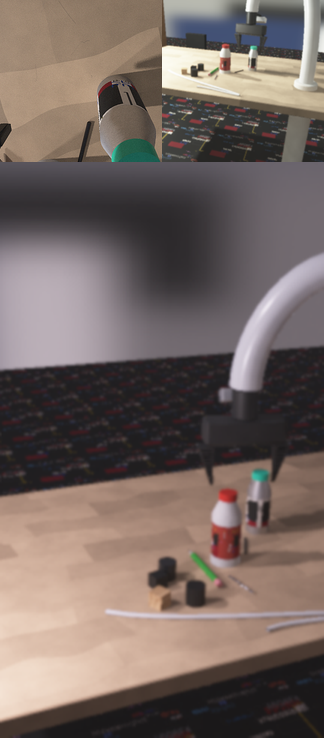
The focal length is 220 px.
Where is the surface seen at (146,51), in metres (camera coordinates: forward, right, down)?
(0.219, 0.068, -0.031)

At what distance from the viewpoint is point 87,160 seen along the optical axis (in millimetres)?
272

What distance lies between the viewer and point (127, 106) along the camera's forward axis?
16.3 cm

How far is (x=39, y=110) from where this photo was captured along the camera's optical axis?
0.815 ft

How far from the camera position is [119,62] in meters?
0.224

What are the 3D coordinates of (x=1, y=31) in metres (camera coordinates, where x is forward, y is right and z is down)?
(0.217, -0.077, -0.048)

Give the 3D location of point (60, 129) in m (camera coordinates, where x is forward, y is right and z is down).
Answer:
(0.257, -0.023, 0.057)

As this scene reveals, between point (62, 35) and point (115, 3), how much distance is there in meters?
0.059

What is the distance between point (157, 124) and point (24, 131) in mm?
157

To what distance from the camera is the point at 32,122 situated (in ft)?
0.835

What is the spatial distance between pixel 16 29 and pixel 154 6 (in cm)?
13.4

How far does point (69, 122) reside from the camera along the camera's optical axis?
0.253 meters

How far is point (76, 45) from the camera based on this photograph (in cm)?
21.9

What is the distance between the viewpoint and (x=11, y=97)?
244 mm

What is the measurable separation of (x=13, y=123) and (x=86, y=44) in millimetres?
125

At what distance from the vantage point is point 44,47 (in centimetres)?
22.2

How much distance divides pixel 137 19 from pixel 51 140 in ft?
0.556
